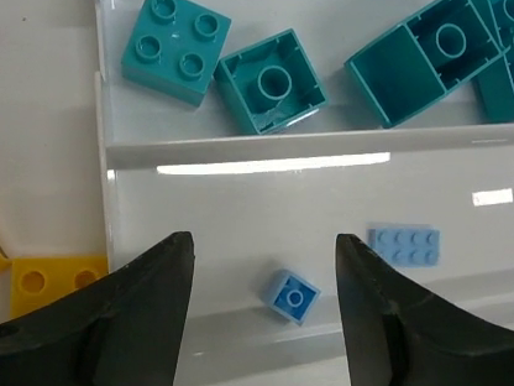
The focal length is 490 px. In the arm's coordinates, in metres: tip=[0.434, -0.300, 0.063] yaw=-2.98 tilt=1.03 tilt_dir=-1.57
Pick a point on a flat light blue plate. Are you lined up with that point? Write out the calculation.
Flat light blue plate: pixel (404, 246)
Where the gripper would land if lowered vertically: (244, 246)
Gap right in the image ~ 0.071 m
Gap up in the image ~ -0.001 m
Image right, in the arm's axes = (cos(yaw), sin(yaw)) = (cos(-2.98), sin(-2.98)) = (-0.987, -0.161)
Image up, in the arm's axes = (-sin(yaw), cos(yaw)) = (0.161, -0.987)
Move = gap right * image right + gap up * image up = 0.071 * (-0.987, -0.161) + (-0.001) * (0.161, -0.987) = (-0.070, -0.010) m
Goal = tip + move = (0.434, -0.300) + (-0.070, -0.010) = (0.364, -0.310) m
Length of the move = sqrt((-0.070)**2 + (-0.010)**2) = 0.071 m
Lined up (within 0.02 m)? 0.071 >= 0.02, so no
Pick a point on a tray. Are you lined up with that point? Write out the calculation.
Tray: pixel (387, 129)
Where the gripper would land if lowered vertically: (244, 246)
Gap right in the image ~ 0.053 m
Gap up in the image ~ 0.044 m
Image right, in the arm's axes = (cos(yaw), sin(yaw)) = (cos(-2.98), sin(-2.98)) = (-0.987, -0.161)
Image up, in the arm's axes = (-sin(yaw), cos(yaw)) = (0.161, -0.987)
Move = gap right * image right + gap up * image up = 0.053 * (-0.987, -0.161) + 0.044 * (0.161, -0.987) = (-0.045, -0.052) m
Goal = tip + move = (0.434, -0.300) + (-0.045, -0.052) = (0.389, -0.352) m
Length of the move = sqrt((-0.045)**2 + (-0.052)**2) = 0.069 m
Lined up (within 0.02 m)? 0.069 >= 0.02, so no
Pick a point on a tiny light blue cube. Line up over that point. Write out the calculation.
Tiny light blue cube: pixel (293, 297)
Where the gripper would land if lowered vertically: (244, 246)
Gap right in the image ~ 0.018 m
Gap up in the image ~ -0.020 m
Image right, in the arm's axes = (cos(yaw), sin(yaw)) = (cos(-2.98), sin(-2.98)) = (-0.987, -0.161)
Image up, in the arm's axes = (-sin(yaw), cos(yaw)) = (0.161, -0.987)
Move = gap right * image right + gap up * image up = 0.018 * (-0.987, -0.161) + (-0.020) * (0.161, -0.987) = (-0.021, 0.017) m
Goal = tip + move = (0.434, -0.300) + (-0.021, 0.017) = (0.413, -0.283) m
Length of the move = sqrt((-0.021)**2 + 0.017**2) = 0.027 m
Lined up to begin with (within 0.02 m)? 0.027 >= 0.02, so no
